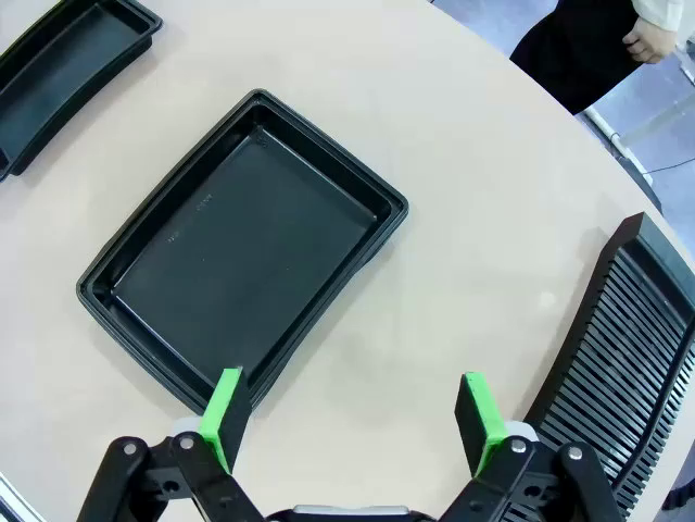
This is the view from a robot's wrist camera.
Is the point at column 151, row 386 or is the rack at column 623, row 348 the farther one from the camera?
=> the rack at column 623, row 348
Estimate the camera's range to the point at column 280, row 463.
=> 0.243 metres
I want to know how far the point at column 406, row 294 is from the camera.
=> 0.275 metres
